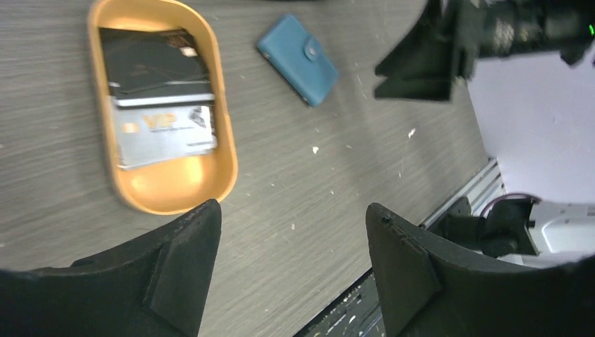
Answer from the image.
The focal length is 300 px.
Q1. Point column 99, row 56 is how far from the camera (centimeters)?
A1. Around 23.4 cm.

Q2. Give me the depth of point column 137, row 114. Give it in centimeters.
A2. It's 25.7 cm away.

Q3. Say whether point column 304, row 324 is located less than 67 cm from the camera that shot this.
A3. Yep

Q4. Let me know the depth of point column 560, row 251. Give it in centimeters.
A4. Maybe 41.8 cm.

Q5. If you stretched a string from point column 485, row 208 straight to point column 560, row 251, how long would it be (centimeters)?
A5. About 12.6 cm.

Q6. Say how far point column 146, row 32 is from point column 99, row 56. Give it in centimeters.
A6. Approximately 6.0 cm.

